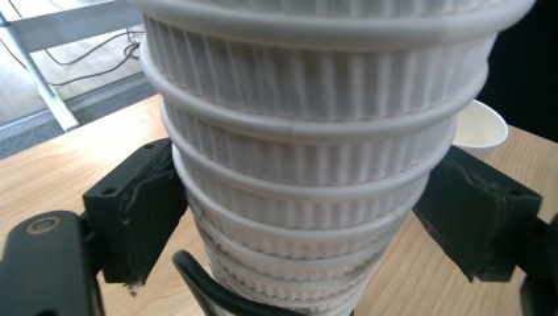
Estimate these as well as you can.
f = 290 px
what is distance of the white cup located at [481, 129] to the camera
No need to be exact.
=> The depth is 252 millimeters.
49 millimeters: is the point at [508, 191] farther than that from the camera?
=> Yes
Compute the depth difference, the point at [271, 285] minus the point at [32, 294]. No need to be exact.
=> Roughly 25 millimeters.
Need to know how much deeper the point at [51, 170] is than the point at [229, 258]. No need to be exact.
=> Roughly 236 millimeters.
What depth does the camera see the point at [178, 240] at? No need to be exact.
=> 255 millimeters or so.
What's the distance from my viewpoint to the point at [53, 28]? No need to be exact.
=> About 1337 millimeters from the camera.
Measure the straight-line distance from the white cup located at [481, 129] to the point at [51, 170]. No need to be exact.
=> Best guess: 435 millimeters.
